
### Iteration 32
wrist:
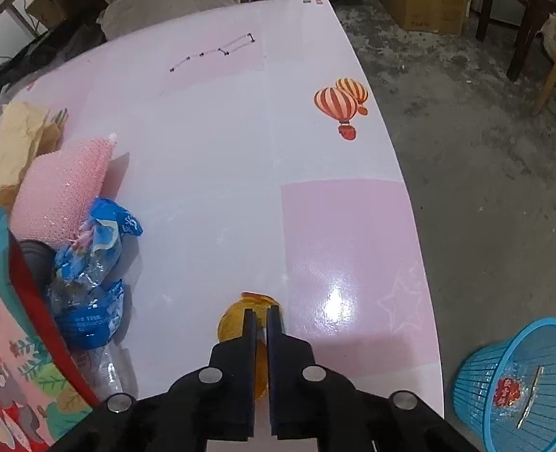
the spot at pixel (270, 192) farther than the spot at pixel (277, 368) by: 3.1 inches
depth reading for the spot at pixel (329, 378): 2.9 inches
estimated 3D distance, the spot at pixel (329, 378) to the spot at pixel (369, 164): 4.7 inches

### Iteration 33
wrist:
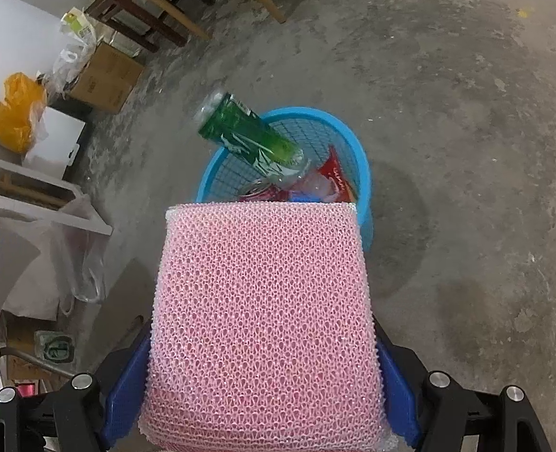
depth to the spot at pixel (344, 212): 4.7 inches
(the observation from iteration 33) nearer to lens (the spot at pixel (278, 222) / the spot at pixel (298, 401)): the spot at pixel (298, 401)
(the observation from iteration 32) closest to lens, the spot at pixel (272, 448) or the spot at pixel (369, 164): the spot at pixel (272, 448)
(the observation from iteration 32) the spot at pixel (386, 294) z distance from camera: 5.1 inches
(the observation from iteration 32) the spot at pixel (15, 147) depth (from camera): 6.9 inches
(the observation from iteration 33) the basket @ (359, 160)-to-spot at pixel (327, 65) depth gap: 12.8 inches
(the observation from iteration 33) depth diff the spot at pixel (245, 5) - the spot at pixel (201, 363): 32.3 inches
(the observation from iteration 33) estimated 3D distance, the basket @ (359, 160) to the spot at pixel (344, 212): 8.3 inches
